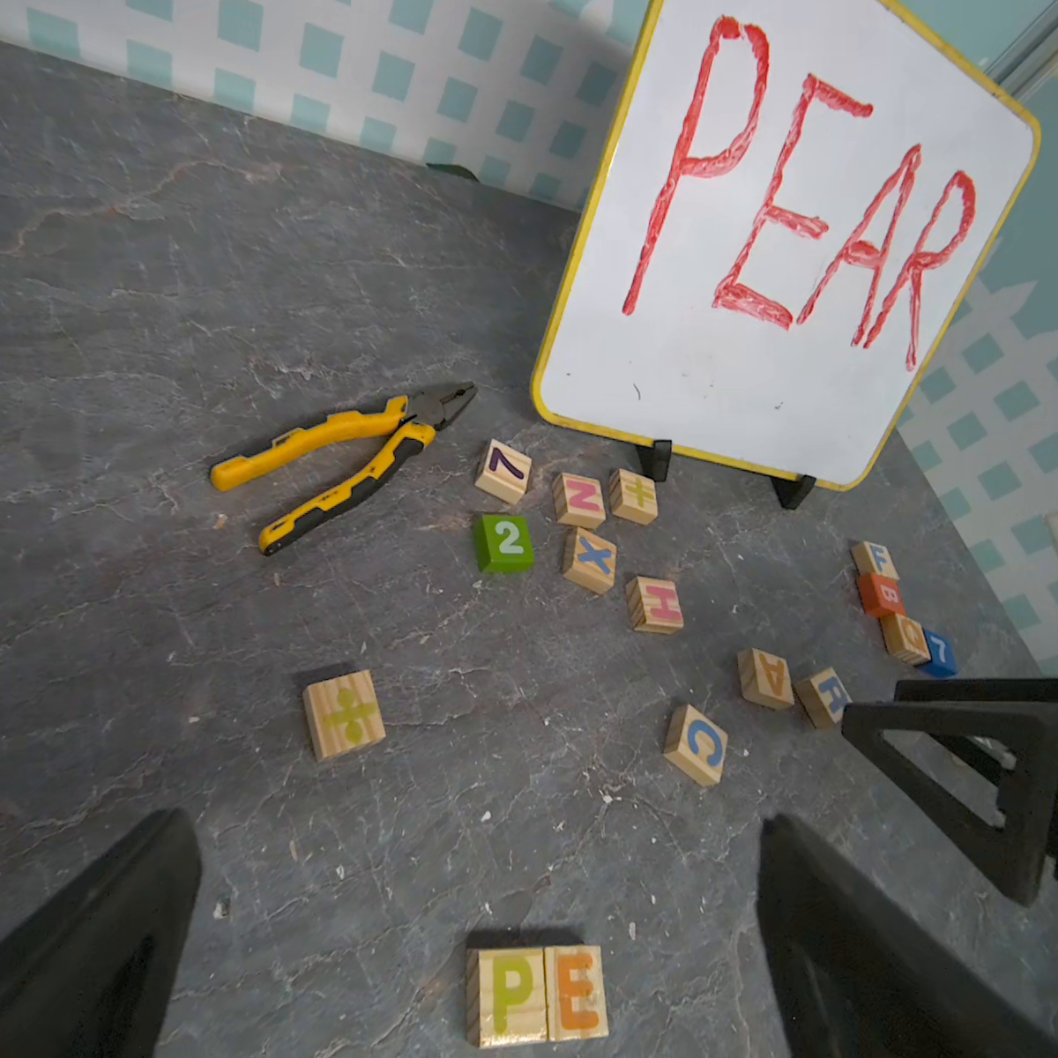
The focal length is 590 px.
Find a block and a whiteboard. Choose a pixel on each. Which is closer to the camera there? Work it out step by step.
Block: at (343, 711), depth ~ 26.4 cm
Whiteboard: at (772, 387), depth ~ 44.6 cm
Compare the depths: 26.4 < 44.6
Answer: block
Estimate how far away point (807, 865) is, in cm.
8.2
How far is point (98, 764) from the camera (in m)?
0.230
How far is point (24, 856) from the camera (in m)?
0.209
